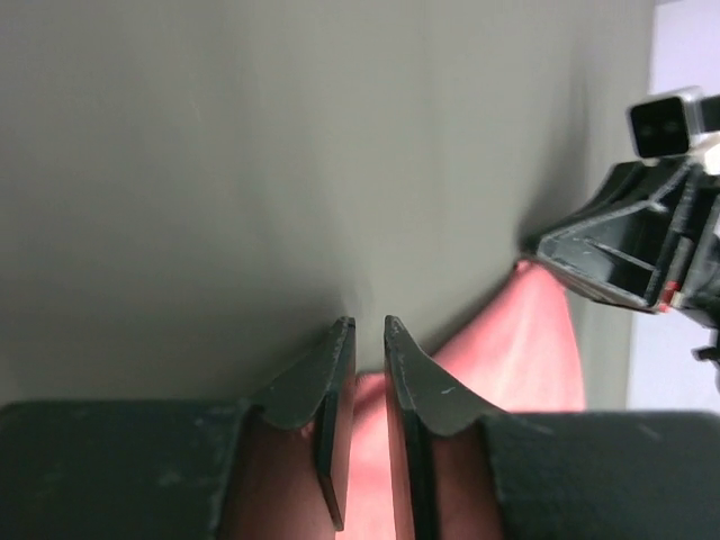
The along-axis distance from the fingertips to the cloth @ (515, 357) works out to 0.041 m.
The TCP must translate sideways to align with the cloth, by 0.083 m to the right.
